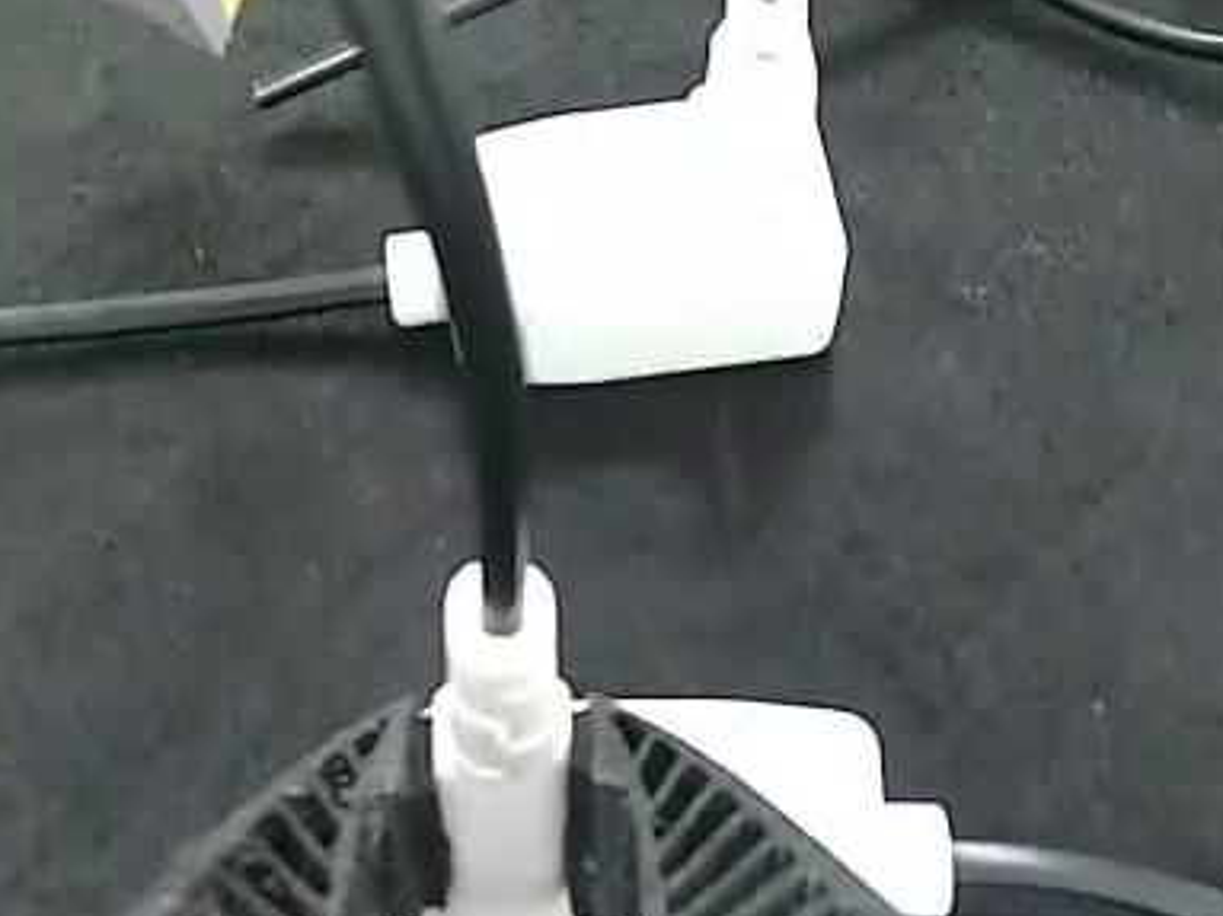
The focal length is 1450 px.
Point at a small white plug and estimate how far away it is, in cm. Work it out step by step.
Location: (506, 700)
Edge pixels: (432, 765), (566, 765)
Apparent size = 566 - 432 = 134 px
Real size ≈ 1.1 cm
Distance from the camera = focal length × real size / apparent size = 1450 × 1.1 / 134 = 11.9 cm
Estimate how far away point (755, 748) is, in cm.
15.0
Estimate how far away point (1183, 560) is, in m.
0.177
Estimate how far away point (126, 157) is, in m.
0.204
